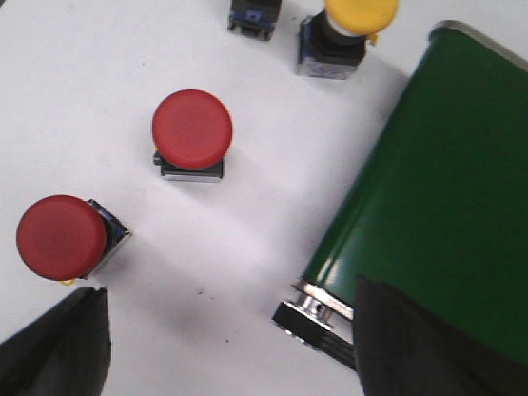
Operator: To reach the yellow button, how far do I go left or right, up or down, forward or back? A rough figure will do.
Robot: right 7 cm, up 8 cm, forward 15 cm
